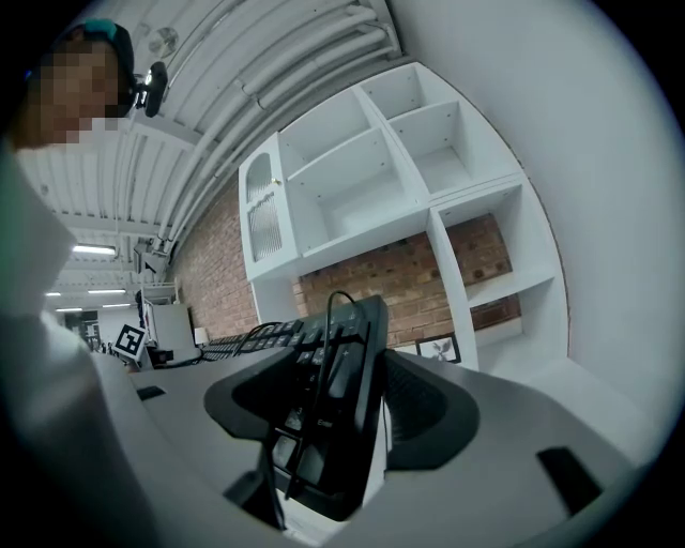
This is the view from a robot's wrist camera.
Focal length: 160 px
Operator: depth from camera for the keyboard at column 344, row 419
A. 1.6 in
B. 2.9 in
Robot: B.
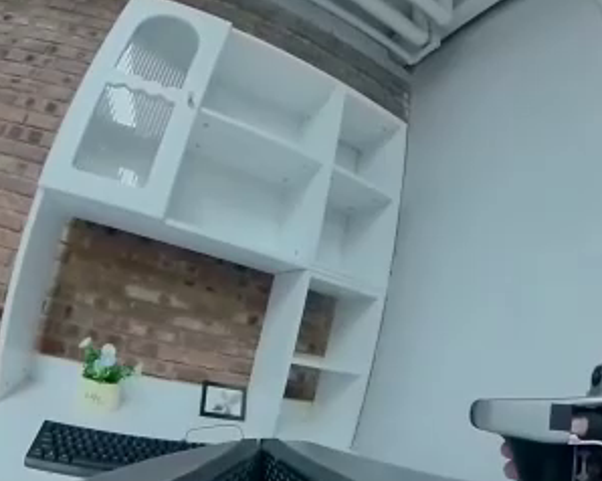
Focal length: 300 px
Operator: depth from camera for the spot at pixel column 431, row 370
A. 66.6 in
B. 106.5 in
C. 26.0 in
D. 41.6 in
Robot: D.
